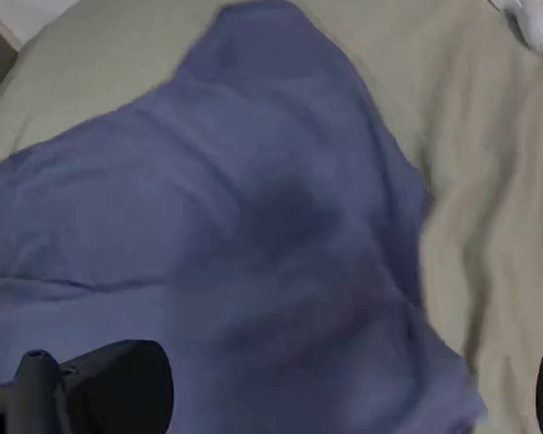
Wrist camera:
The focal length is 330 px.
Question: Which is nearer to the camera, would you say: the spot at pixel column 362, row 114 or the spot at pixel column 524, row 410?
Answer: the spot at pixel column 524, row 410

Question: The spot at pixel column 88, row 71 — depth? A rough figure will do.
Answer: 20 inches

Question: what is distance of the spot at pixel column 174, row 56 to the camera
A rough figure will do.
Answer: 16 inches

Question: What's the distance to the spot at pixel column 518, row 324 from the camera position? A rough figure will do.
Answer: 6 inches

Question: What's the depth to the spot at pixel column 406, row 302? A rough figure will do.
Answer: 8 inches

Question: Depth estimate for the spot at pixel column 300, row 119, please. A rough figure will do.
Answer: 10 inches

